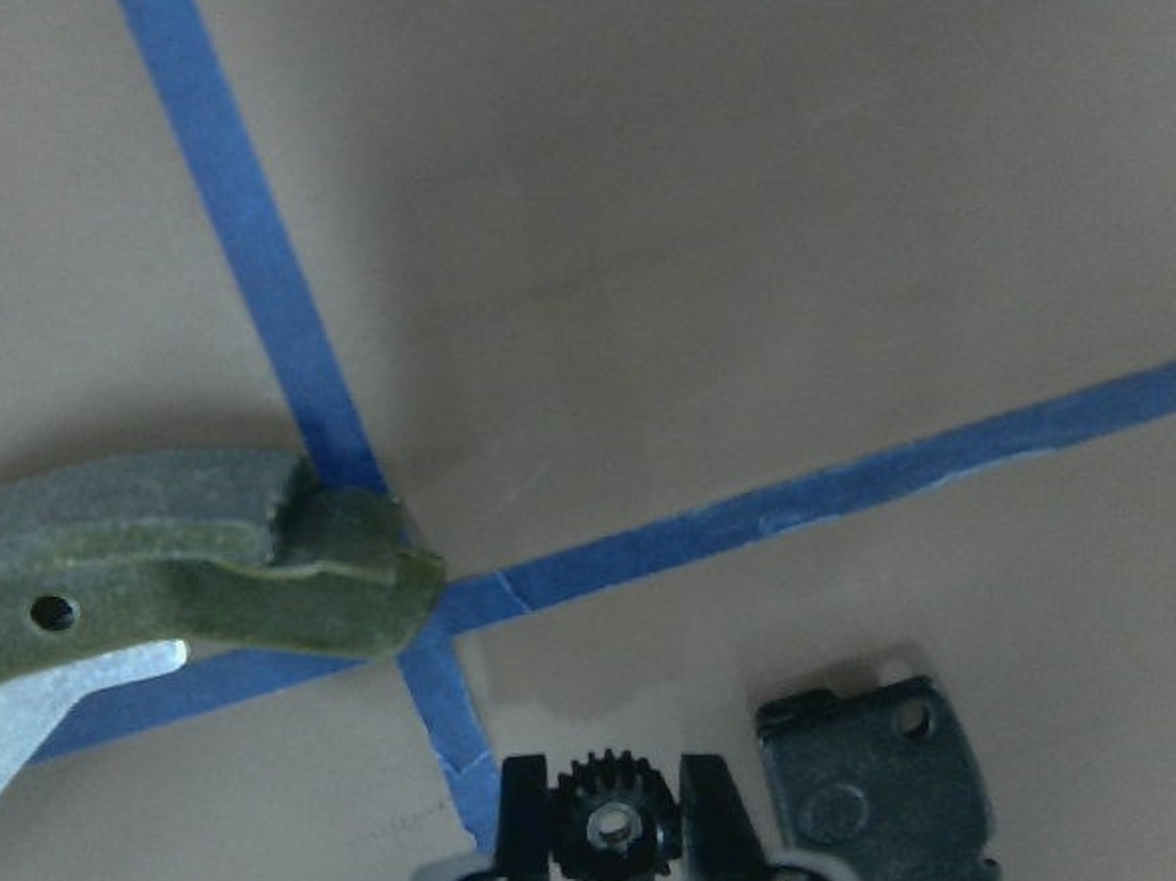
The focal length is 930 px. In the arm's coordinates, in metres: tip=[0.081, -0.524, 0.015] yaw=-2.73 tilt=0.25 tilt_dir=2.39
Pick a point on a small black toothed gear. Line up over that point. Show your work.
Small black toothed gear: at (612, 851)
Where the gripper would land: (612, 812)
Offset right in the image ≈ -0.001 m
Offset up in the image ≈ -0.001 m
Image right, in the arm's axes = (cos(yaw), sin(yaw)) = (cos(-2.73), sin(-2.73)) = (-0.916, -0.400)
Image up, in the arm's axes = (-sin(yaw), cos(yaw)) = (0.400, -0.916)
Move = offset right × image right + offset up × image up = -0.001 × (-0.916, -0.400) + (-0.001) × (0.400, -0.916) = (0.001, 0.001) m
Target = tip + move = (0.081, -0.524) + (0.001, 0.001) = (0.082, -0.523) m
Length of the move = √(0.001² + 0.001²) = 0.001 m
Lined up already (within 0.02 m)? 0.001 < 0.02, so yes
